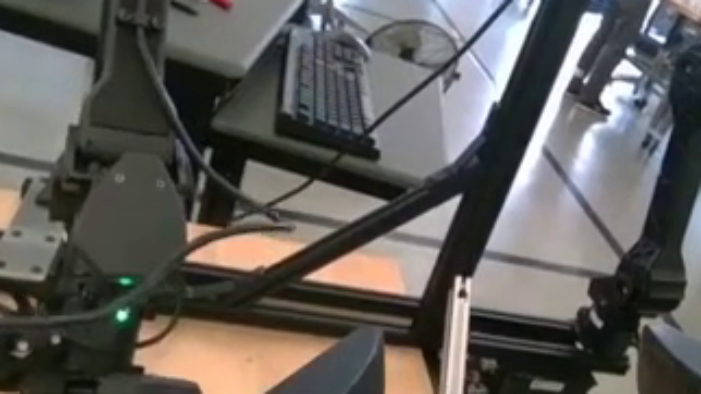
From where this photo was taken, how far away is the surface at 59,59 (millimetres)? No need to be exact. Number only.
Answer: 3204
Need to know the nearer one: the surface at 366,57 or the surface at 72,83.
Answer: surface at 366,57
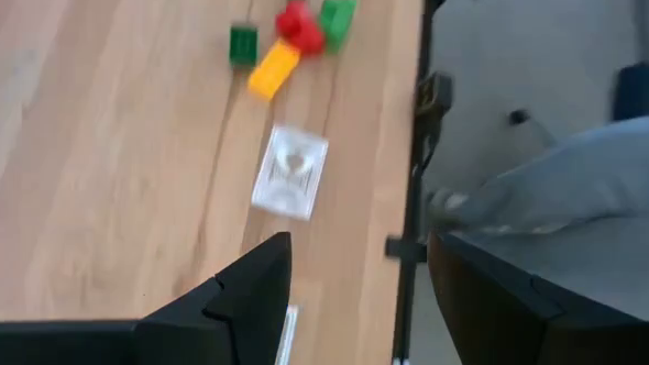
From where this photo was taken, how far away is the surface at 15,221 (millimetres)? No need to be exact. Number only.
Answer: 330
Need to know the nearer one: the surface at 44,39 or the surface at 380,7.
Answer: surface at 44,39
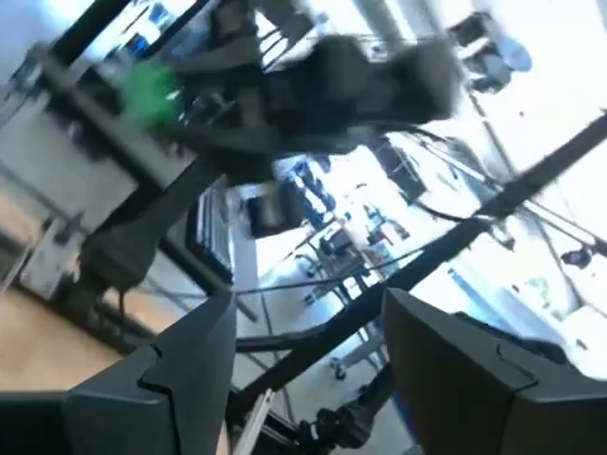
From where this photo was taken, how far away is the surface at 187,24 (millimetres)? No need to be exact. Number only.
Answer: 773
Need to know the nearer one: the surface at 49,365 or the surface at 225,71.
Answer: surface at 225,71
